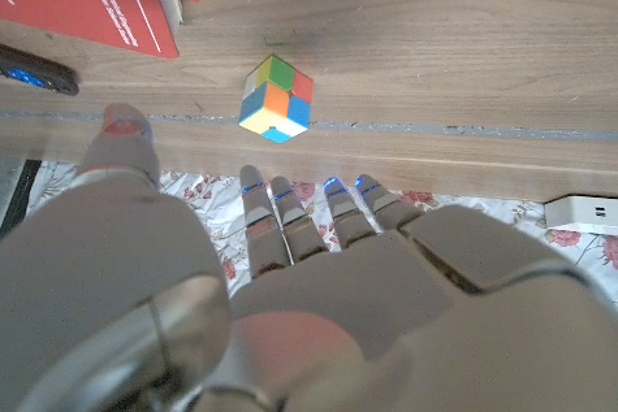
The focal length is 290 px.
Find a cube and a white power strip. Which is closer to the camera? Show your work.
Cube: at (275, 117), depth ≈ 25.7 cm
White power strip: at (601, 216), depth ≈ 45.8 cm
Depths: 25.7 < 45.8
Answer: cube
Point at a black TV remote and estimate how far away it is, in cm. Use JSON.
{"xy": [29, 65], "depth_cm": 30.0}
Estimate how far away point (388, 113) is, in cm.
32.1
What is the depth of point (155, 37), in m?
0.198
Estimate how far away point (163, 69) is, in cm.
30.0
